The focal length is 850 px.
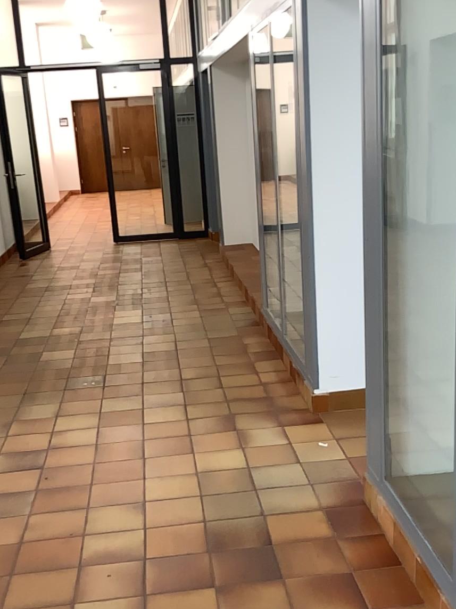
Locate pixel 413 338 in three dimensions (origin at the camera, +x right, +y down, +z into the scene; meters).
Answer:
(0.74, 0.14, 3.37)

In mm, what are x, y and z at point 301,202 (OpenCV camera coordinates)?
(388, -531, 4489)

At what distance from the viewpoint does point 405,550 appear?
2815 millimetres

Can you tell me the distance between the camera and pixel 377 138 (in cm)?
307

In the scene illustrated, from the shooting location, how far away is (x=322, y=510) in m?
3.48

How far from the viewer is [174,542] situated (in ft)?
10.7

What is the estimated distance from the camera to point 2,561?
319cm

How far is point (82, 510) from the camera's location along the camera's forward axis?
3.60 metres

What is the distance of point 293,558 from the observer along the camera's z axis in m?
3.10

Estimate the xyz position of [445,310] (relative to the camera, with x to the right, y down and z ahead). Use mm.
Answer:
(851, 24, 3316)

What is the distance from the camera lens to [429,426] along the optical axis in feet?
11.3

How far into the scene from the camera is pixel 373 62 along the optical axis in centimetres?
302

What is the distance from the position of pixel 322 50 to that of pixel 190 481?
7.18ft
